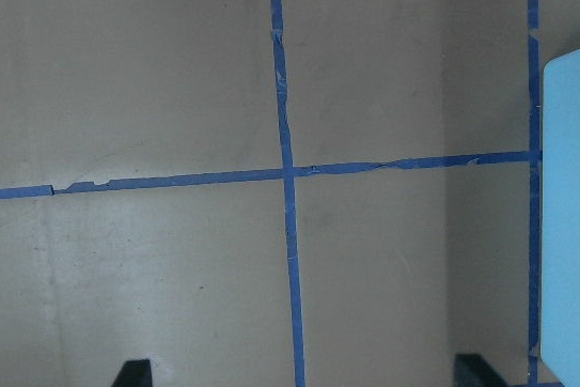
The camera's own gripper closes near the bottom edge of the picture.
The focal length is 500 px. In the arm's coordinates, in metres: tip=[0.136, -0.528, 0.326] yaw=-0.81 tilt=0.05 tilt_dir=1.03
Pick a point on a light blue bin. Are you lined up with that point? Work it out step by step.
Light blue bin: at (573, 79)
Spot straight below the gripper: (281, 227)
Gap right in the picture ≈ 0.253 m
Gap up in the picture ≈ 0.129 m
Picture right, in the arm's axes = (cos(yaw), sin(yaw)) = (cos(-0.81), sin(-0.81)) = (0.689, -0.724)
Picture up, in the arm's axes = (-sin(yaw), cos(yaw)) = (0.724, 0.689)
Move = gap right · picture right + gap up · picture up = 0.253 · (0.689, -0.724) + 0.129 · (0.724, 0.689) = (0.268, -0.094) m
Target = tip + move = (0.136, -0.528) + (0.268, -0.094) = (0.404, -0.622) m
Distance to move = √(0.268² + (-0.094)²) = 0.284 m
Lined up (within 0.02 m)? 0.284 ≥ 0.02, so no
